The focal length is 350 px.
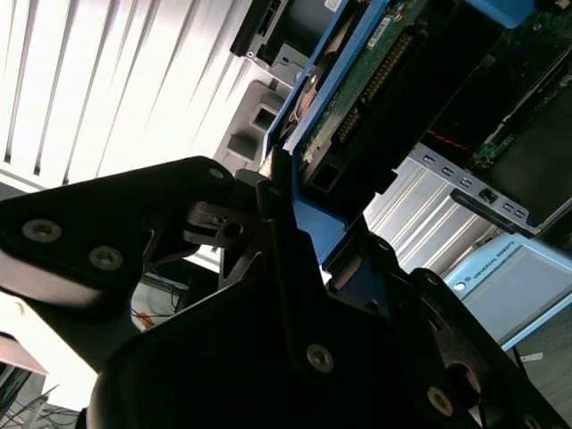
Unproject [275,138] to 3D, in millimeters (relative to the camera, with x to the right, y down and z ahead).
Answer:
(-6, -45, 217)

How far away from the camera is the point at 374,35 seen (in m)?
0.129

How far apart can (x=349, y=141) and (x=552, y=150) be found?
15.41 inches

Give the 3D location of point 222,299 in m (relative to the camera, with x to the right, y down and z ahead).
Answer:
(-0.013, 0.019, 0.075)

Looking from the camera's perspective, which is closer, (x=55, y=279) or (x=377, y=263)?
(x=55, y=279)

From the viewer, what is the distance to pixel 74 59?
1.385 feet

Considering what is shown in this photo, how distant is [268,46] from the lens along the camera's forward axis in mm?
264

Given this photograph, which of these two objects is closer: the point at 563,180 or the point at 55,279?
the point at 55,279

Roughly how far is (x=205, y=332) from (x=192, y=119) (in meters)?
0.432

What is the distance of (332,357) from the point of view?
68mm

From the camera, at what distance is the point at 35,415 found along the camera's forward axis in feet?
6.450

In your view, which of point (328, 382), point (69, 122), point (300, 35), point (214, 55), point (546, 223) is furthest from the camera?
point (69, 122)

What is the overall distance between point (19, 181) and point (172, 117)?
25.8 centimetres

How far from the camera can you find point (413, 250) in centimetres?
57.0

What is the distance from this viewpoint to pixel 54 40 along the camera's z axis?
0.412 metres

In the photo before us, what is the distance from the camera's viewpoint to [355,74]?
13.0cm

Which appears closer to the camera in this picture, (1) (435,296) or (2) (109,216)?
(2) (109,216)

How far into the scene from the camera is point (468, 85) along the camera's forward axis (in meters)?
0.421

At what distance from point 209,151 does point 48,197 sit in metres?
0.420

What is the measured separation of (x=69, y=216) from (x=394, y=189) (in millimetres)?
484

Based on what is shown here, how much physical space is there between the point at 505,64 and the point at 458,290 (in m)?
0.332

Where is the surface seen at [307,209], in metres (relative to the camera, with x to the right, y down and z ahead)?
(0.008, -0.001, 0.128)

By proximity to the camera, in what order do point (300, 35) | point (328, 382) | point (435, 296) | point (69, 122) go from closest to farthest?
point (328, 382), point (435, 296), point (300, 35), point (69, 122)
